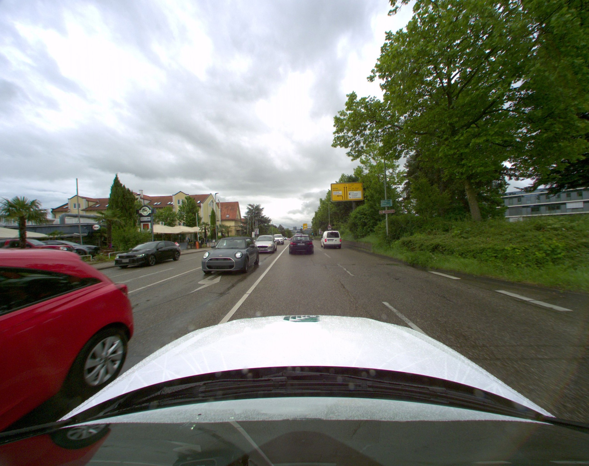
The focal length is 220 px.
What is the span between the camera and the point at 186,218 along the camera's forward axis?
5238 cm

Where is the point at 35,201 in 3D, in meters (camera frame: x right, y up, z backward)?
(-14.34, 1.61, -12.02)

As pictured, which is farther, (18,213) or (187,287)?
(18,213)

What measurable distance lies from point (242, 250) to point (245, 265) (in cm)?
60

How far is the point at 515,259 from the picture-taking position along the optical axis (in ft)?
21.9

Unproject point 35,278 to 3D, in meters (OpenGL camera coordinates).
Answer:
(-2.72, -0.48, -2.28)

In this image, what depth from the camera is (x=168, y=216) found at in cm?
5090

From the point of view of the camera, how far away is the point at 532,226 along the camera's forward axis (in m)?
7.71

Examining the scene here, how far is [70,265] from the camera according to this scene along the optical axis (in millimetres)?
2049

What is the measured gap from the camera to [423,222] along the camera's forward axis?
14.6 meters

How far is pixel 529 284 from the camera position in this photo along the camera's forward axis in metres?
5.76

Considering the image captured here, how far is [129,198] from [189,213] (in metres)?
31.4

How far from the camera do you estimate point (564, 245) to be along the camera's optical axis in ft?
20.4

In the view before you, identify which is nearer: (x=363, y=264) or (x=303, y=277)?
(x=303, y=277)

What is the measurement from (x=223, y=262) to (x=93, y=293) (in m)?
6.27

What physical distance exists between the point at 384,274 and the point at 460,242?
3837 millimetres

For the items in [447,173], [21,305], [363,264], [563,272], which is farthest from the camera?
[447,173]

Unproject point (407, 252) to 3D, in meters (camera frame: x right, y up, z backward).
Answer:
(5.56, -1.06, -11.28)

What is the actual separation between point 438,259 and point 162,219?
55.7 meters

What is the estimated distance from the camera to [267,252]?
17484 millimetres

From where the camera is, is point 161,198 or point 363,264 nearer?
point 363,264

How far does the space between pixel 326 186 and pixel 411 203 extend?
11191 millimetres

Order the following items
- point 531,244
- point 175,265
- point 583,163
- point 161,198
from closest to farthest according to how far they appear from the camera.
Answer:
point 531,244 → point 583,163 → point 175,265 → point 161,198
